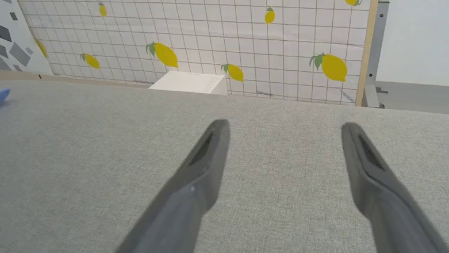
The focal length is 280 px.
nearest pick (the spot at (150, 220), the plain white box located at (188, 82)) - The spot at (150, 220)
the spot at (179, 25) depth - 95.6 centimeters
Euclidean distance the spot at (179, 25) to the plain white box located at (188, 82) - 18.6 centimeters
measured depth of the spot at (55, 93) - 52.8 centimeters
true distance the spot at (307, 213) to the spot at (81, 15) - 111.6 centimeters
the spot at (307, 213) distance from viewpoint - 25.3 centimeters
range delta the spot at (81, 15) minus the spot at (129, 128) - 67.8 centimeters
